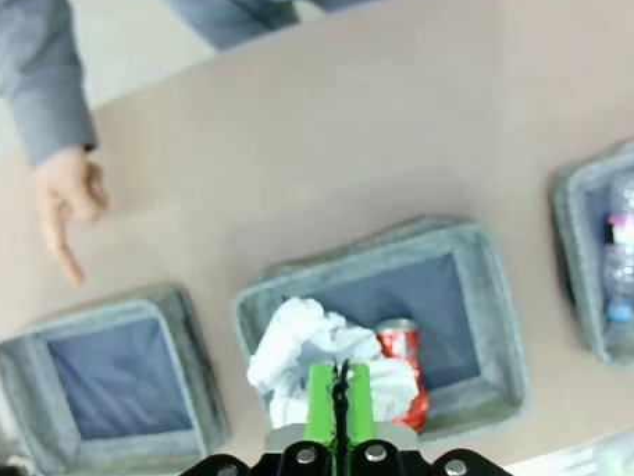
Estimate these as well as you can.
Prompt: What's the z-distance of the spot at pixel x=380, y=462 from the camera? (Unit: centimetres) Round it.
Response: 10 cm

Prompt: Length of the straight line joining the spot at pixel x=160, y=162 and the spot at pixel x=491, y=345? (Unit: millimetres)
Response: 458 mm

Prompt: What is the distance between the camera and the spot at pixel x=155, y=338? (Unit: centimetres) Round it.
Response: 63 cm

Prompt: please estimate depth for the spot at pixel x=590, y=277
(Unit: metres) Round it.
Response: 0.48 m

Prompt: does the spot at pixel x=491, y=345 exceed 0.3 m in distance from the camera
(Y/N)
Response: Y

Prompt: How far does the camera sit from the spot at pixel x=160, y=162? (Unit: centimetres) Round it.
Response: 62 cm

